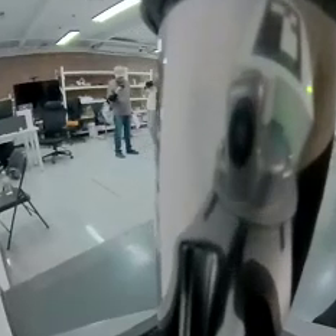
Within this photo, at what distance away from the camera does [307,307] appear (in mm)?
1072

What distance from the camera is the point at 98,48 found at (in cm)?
534.0

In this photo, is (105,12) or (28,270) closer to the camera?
(28,270)

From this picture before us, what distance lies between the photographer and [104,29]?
4656 mm

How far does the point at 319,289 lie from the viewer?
1.20m

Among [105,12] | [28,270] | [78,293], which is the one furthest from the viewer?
[105,12]

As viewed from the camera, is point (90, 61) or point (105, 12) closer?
point (105, 12)

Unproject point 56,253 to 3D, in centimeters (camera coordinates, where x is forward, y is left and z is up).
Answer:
(178.3, 101.2, -72.3)

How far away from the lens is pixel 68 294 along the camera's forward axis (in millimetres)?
1048

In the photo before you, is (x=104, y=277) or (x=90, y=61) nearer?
(x=104, y=277)

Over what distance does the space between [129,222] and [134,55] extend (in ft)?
17.00

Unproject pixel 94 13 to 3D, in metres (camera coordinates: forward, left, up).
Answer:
(3.811, 1.453, 2.951)

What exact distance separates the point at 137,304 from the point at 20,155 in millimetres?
1810

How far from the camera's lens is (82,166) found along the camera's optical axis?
145.43 inches

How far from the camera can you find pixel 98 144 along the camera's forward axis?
480.5 centimetres

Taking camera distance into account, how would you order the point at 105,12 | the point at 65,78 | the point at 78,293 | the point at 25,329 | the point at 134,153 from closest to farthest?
1. the point at 25,329
2. the point at 78,293
3. the point at 105,12
4. the point at 134,153
5. the point at 65,78

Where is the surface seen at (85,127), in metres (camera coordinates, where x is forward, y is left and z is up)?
(5.032, 1.896, 0.951)

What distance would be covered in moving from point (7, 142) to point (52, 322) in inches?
133.56

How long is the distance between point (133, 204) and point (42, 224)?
103.6 cm

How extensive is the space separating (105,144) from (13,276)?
360.3 cm

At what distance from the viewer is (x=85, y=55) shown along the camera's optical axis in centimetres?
539.2

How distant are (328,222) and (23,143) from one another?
4875mm

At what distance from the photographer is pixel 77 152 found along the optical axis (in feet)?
14.32
